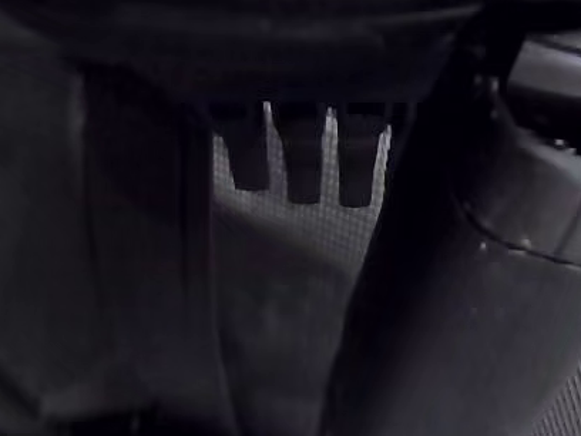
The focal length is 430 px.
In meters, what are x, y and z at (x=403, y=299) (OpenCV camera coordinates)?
(0.017, 0.013, 0.064)

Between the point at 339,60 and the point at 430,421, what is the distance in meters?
0.057

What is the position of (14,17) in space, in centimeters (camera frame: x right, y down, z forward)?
(-3.9, -2.9, 7.1)

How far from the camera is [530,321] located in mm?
54

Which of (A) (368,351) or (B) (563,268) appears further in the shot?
(A) (368,351)

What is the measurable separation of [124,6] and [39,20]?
0.71 inches

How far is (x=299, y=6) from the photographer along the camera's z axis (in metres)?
0.051

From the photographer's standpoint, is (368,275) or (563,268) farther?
(368,275)

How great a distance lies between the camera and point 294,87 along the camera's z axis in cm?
7.1

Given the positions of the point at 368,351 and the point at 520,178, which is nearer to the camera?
the point at 520,178

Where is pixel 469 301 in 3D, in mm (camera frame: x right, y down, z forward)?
(25, 12, 57)

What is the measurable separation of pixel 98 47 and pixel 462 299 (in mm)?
63

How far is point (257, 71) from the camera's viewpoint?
0.067 metres

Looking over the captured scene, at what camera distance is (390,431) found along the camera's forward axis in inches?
2.73

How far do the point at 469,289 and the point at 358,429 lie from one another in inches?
1.38

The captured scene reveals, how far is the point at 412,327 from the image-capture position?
0.063 meters

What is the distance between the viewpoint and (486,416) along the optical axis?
61 mm

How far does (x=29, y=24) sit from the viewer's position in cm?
6.9

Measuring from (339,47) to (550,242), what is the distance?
0.122 ft

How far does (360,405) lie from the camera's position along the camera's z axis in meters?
0.073

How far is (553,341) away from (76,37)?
8.0cm
